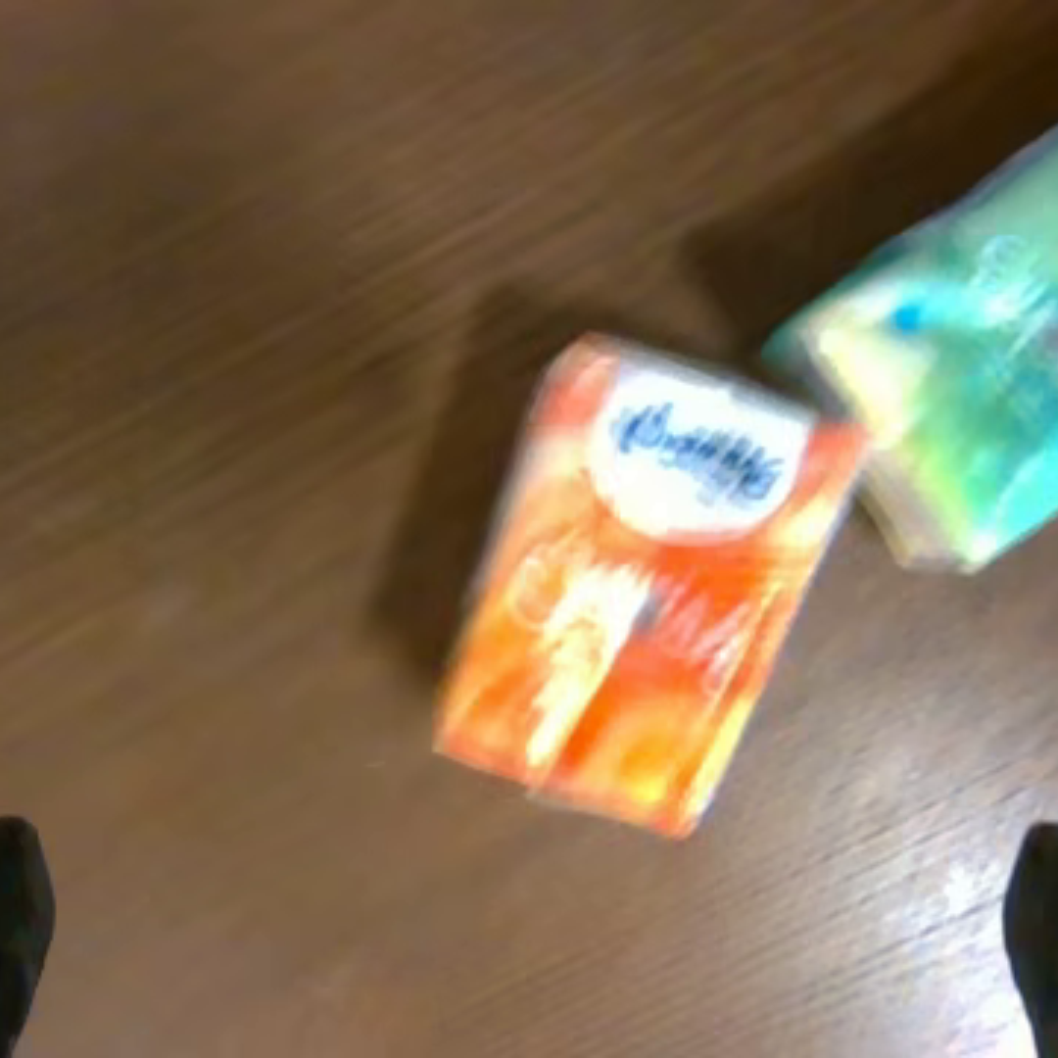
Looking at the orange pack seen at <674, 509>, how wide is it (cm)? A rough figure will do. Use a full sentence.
Edge to edge, the orange pack seen at <674, 509> spans 5 centimeters.
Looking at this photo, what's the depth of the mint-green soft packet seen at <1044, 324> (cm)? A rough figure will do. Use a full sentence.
The mint-green soft packet seen at <1044, 324> appears at a camera distance of 16 centimeters.
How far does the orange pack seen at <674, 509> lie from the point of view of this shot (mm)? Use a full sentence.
The estimated depth of the orange pack seen at <674, 509> from the camera is 159 millimeters.
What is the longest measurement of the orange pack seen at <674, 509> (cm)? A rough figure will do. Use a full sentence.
In the real world, the longest dimension of the orange pack seen at <674, 509> is about 8 centimeters.
